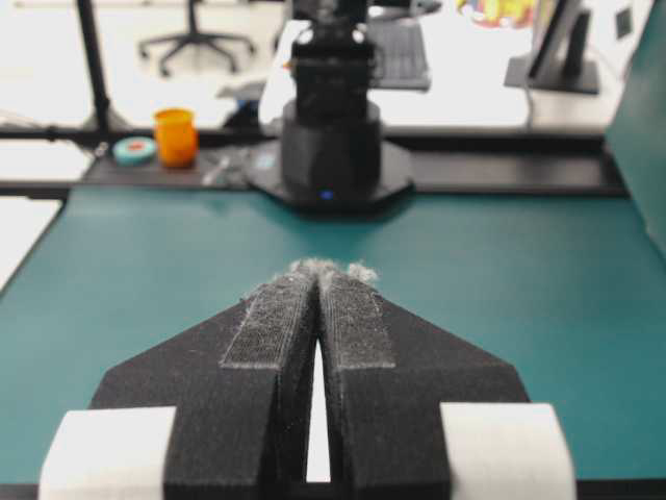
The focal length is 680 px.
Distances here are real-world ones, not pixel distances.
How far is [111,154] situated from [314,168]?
296 millimetres

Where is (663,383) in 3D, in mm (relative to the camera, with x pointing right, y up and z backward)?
(272, -101, -549)

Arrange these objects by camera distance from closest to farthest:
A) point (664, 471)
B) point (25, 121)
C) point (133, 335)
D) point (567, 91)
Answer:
point (664, 471) → point (133, 335) → point (25, 121) → point (567, 91)

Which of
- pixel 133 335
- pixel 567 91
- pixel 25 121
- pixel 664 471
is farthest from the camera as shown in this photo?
pixel 567 91

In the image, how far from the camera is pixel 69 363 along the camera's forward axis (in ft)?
1.80

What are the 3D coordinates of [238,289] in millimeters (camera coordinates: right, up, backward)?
(-85, -28, -642)

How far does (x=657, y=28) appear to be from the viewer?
2.554 feet

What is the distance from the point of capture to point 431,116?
111.7 cm

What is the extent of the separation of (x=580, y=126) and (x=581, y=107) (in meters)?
0.10

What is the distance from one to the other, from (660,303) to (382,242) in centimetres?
27.9

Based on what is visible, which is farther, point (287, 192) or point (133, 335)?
point (287, 192)

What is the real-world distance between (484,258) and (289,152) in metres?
0.24

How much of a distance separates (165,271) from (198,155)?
259 mm

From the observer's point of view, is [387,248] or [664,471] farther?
[387,248]

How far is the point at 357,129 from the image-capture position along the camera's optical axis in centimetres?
73.1

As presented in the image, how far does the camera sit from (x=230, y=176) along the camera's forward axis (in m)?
0.80

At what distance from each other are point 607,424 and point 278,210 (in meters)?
0.42

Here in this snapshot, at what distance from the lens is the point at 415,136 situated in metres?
0.93

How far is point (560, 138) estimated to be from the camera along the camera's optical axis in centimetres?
93.7

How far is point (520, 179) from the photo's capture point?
859 mm

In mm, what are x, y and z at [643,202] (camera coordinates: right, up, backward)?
(361, 65, -774)

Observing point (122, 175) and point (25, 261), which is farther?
point (122, 175)

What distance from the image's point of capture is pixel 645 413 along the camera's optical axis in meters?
0.52
